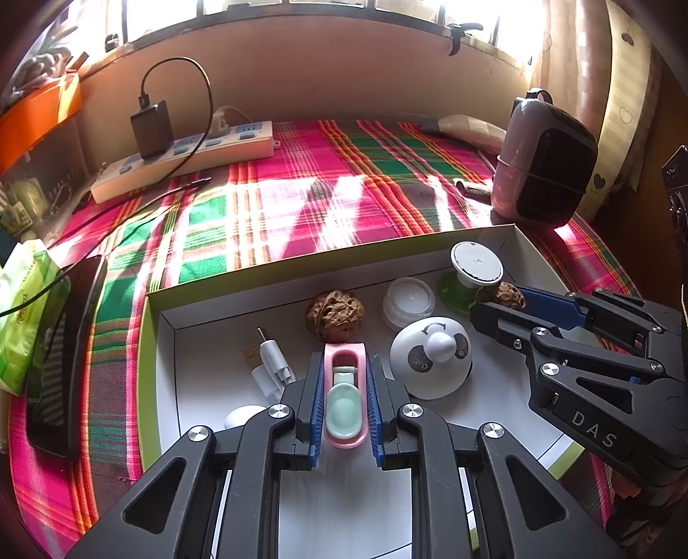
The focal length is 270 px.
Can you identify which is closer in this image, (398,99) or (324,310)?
(324,310)

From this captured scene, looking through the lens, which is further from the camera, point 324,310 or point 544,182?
point 544,182

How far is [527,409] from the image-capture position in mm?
116

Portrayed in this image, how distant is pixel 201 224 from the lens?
0.188 metres

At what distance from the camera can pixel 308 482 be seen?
0.094 meters

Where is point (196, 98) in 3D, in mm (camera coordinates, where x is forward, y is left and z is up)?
(291, 236, 312)

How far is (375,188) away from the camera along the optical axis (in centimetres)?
23.3

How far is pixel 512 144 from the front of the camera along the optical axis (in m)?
0.172

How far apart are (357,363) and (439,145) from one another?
367mm

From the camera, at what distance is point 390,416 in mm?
75

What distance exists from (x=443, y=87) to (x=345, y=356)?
52.9cm

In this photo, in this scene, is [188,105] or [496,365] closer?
[496,365]

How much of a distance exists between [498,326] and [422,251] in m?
0.062

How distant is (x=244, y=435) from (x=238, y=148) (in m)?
0.281

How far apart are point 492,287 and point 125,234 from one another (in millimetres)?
293

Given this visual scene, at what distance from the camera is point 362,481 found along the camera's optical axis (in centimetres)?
9.6

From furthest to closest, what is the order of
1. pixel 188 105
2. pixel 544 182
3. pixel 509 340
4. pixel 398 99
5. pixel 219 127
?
pixel 398 99
pixel 188 105
pixel 219 127
pixel 544 182
pixel 509 340

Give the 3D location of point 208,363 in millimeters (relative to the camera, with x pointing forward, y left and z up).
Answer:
(122, 71, -37)

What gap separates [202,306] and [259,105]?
38.5 centimetres

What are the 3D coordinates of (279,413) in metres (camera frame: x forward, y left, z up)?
(0.075, 0.020, -0.038)

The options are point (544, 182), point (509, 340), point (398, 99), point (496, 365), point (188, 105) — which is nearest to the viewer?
point (509, 340)

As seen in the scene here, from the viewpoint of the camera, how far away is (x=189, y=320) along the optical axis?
0.128m

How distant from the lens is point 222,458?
0.197 ft
